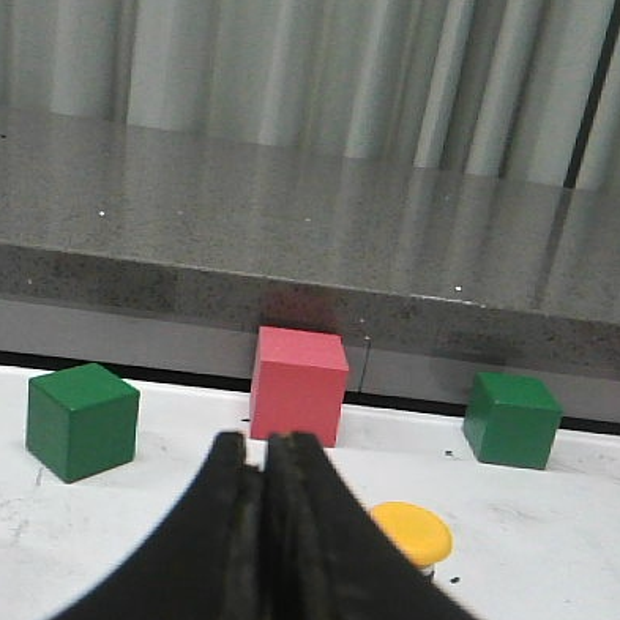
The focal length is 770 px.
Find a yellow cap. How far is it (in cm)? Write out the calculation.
Position in the image: (409, 530)
Edges: (388, 502), (445, 559)
Size in the image = sqrt((445 - 388)^2 + (559 - 502)^2) = 81 px
Real size ≈ 3.5 cm
Distance = focal length * real size / size in the image = 770 * 3.5 / 81 = 33.3 cm
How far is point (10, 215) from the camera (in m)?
0.61
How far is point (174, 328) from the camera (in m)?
0.58
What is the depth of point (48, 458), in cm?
46.1
